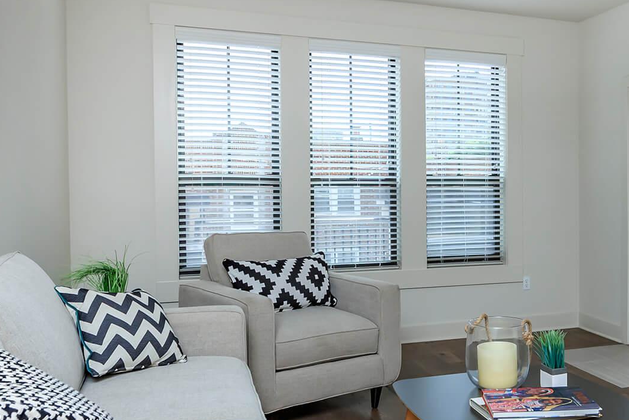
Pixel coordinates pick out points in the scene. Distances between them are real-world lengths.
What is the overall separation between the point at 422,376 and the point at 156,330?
77.3 inches

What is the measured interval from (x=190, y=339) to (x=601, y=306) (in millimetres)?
3417

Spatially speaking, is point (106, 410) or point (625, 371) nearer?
point (106, 410)

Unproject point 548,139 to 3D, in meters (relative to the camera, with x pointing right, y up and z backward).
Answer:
(1.90, 0.58, -5.45)

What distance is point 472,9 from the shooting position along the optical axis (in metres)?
5.28

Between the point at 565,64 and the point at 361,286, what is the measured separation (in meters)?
2.89

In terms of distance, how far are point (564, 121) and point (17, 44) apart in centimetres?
384

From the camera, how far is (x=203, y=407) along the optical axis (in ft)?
7.57

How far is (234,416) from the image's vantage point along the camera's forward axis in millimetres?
2269

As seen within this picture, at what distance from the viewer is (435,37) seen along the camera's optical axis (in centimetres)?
523

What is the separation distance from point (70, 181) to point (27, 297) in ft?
8.35

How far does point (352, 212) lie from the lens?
518 cm

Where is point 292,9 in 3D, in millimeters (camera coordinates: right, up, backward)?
(-111, 1379, -5052)

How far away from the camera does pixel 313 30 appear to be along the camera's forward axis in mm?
5058

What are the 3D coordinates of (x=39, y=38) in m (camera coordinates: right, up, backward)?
(-1.32, 0.85, -3.96)

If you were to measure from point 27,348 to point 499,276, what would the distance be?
12.8ft

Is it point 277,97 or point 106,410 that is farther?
point 277,97

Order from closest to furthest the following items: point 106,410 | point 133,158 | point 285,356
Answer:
point 106,410 < point 285,356 < point 133,158

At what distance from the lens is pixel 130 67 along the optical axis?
16.0 feet

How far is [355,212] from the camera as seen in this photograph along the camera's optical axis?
519 centimetres

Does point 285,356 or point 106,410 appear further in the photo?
point 285,356

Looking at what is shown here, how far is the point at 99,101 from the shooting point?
15.9 feet

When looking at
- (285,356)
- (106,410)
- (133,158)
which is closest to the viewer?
(106,410)
